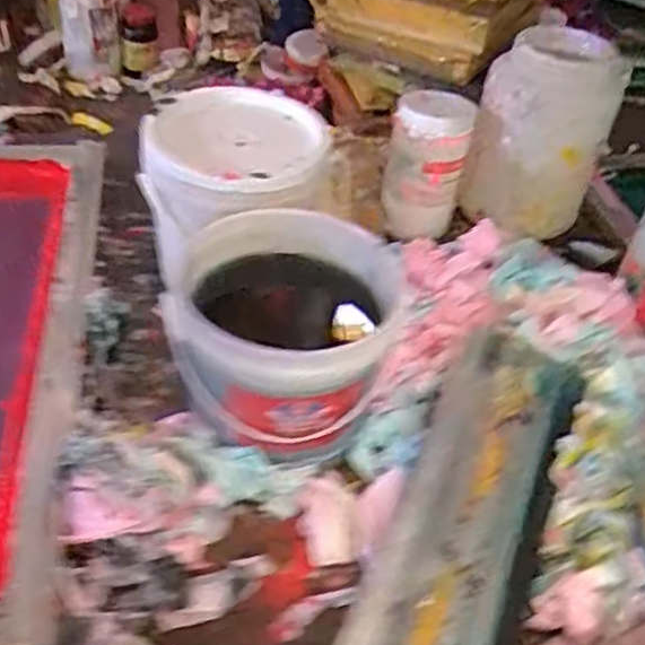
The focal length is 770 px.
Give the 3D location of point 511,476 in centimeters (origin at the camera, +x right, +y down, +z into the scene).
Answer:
(16.1, 13.2, 66.9)

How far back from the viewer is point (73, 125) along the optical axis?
1118 millimetres

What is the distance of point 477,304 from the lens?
852 millimetres

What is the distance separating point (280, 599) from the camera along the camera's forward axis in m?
0.640

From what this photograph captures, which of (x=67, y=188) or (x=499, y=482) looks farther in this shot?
(x=67, y=188)

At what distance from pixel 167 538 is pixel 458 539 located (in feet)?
0.773

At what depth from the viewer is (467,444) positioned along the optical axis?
67.7 centimetres

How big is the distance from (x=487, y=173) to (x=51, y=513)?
66.9 cm

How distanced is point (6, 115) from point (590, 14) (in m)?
0.961

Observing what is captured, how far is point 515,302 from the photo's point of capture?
83.7 cm

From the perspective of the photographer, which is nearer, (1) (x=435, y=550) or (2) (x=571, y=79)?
(1) (x=435, y=550)

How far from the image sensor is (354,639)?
55.4 centimetres

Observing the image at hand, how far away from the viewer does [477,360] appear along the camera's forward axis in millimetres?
741

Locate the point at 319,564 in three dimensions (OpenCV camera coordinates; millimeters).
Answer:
(-3, 208, 662)

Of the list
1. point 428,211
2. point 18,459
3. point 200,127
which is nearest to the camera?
point 18,459

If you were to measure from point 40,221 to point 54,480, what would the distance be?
1.557 feet

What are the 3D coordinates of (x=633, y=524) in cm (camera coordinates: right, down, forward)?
(26.7, 17.4, 67.9)

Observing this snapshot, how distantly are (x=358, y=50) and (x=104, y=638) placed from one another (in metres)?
0.853

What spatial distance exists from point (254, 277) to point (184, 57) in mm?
704

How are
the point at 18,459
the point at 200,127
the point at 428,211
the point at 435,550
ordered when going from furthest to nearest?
the point at 428,211
the point at 200,127
the point at 18,459
the point at 435,550

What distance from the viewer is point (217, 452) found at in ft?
2.274

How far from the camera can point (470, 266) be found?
0.896m

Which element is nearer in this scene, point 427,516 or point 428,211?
point 427,516
